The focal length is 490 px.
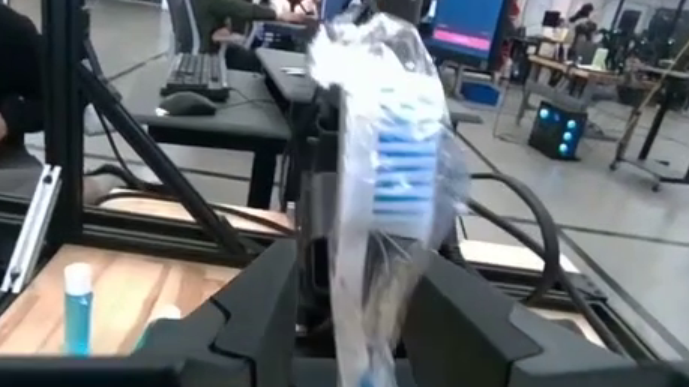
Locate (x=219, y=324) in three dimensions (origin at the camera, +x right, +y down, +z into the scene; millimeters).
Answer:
(-17, 18, 67)

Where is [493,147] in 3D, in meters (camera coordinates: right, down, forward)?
(1.419, -0.446, 4.844)

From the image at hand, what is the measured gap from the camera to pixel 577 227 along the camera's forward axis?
11.153 ft

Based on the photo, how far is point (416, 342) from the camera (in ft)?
0.304

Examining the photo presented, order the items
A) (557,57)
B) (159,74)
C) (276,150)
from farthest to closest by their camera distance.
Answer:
(557,57)
(159,74)
(276,150)

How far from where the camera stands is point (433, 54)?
3.312 feet

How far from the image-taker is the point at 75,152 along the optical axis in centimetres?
56.1

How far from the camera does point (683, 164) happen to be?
490.1 cm

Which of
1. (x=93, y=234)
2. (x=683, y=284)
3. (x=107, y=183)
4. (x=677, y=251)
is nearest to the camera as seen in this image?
(x=93, y=234)

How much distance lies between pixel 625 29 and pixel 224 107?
5286 mm

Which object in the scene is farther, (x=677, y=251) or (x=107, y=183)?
(x=677, y=251)

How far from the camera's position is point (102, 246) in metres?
0.612

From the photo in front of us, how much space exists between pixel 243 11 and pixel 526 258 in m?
2.244

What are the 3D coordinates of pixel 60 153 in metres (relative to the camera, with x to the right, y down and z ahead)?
(-0.340, -0.047, 0.554)

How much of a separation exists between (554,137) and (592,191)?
893 millimetres

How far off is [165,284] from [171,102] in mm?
511

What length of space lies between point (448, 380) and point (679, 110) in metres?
6.008

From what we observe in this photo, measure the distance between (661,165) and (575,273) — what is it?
4.898 m

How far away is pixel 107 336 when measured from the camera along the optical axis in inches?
18.83

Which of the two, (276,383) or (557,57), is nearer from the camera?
(276,383)

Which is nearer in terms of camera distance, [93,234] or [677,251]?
[93,234]

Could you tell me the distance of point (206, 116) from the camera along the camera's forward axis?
99.9 centimetres

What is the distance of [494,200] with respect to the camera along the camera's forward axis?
11.725 feet
